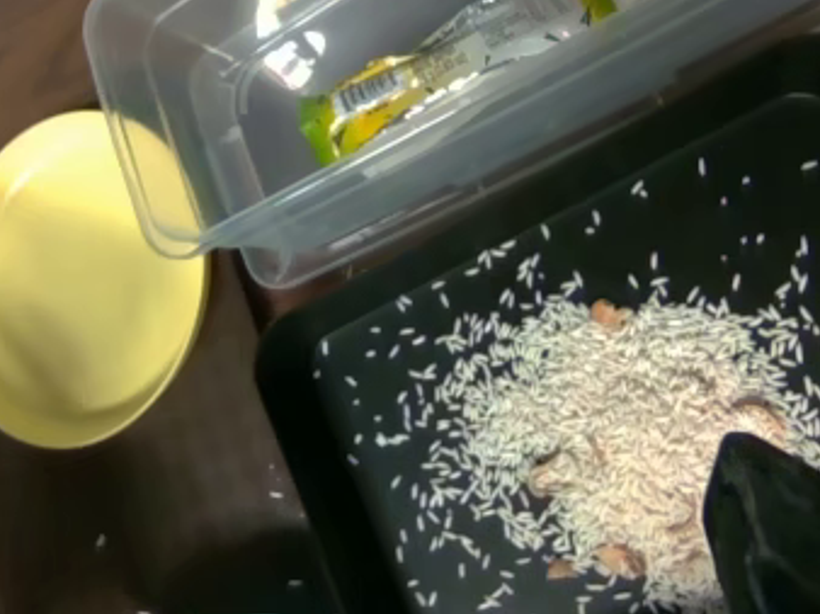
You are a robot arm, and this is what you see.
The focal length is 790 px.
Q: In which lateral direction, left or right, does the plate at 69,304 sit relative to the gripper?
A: left
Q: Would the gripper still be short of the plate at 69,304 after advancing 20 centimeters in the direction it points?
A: yes
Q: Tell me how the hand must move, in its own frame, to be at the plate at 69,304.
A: left by 13.9 centimeters, down by 16.3 centimeters, forward by 31.5 centimeters
